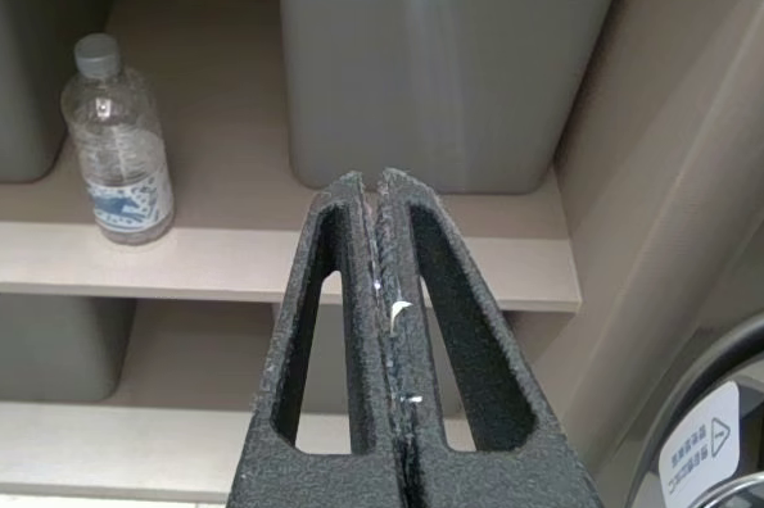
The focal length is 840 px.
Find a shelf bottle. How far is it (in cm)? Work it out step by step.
Position in the image: (117, 140)
Edges: (74, 151), (161, 127)
Span in the image = sqrt((161 - 74)**2 + (151 - 127)**2) = 90 px
Real span ~ 7.0 cm
Depth = focal length * real span / span in the image = 840 * 7.0 / 90 = 65.3 cm
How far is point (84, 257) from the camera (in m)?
0.732
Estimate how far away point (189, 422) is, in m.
1.080
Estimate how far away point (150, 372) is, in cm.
112.4
